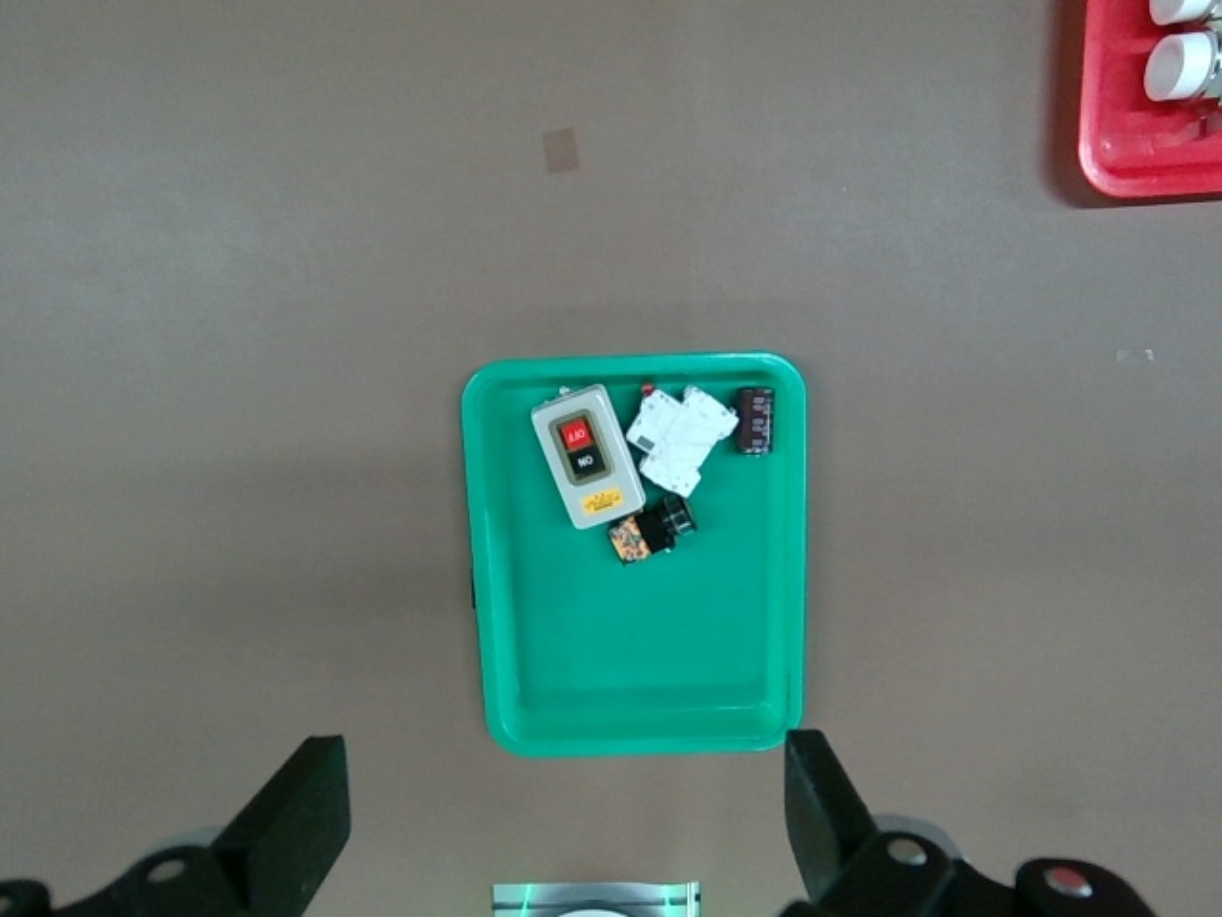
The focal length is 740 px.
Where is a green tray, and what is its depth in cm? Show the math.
Position in the image: (638, 669)
Opposite edges: (633, 357), (643, 754)
Apparent size = sqrt((643 - 633)^2 + (754 - 357)^2) = 397 px
True size: about 33.1 cm
Depth = focal length * true size / apparent size = 740 * 33.1 / 397 = 61.7 cm
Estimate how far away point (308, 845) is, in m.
0.131
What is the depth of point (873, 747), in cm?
64.6
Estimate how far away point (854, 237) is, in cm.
55.7
